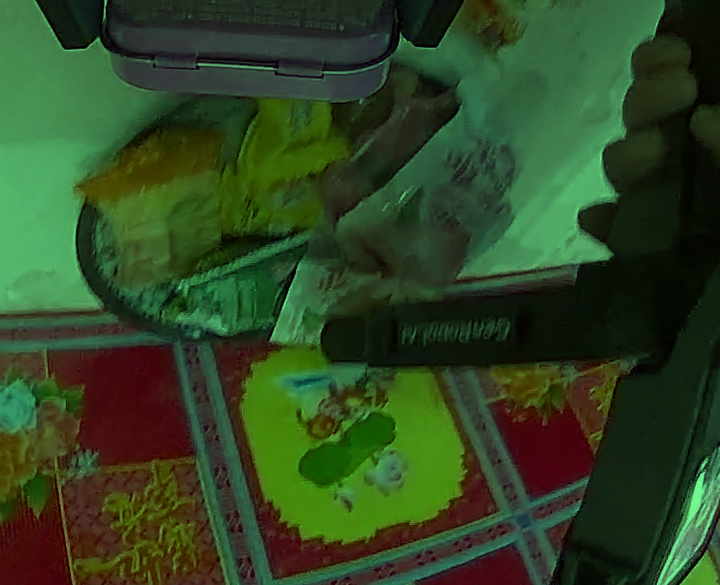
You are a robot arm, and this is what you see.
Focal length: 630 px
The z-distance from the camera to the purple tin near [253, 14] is 10.2 centimeters.
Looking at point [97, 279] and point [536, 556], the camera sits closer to point [97, 279].
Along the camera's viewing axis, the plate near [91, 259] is 23.0 centimeters out.
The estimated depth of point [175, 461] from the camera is 27.0 centimeters.
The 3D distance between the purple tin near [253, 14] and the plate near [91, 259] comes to 16.0 centimeters.
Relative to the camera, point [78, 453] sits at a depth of 25.4 centimeters.
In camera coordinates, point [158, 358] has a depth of 29.8 centimeters.
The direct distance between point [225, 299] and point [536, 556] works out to 21.4 centimeters.
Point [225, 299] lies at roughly 24.5 centimeters from the camera.
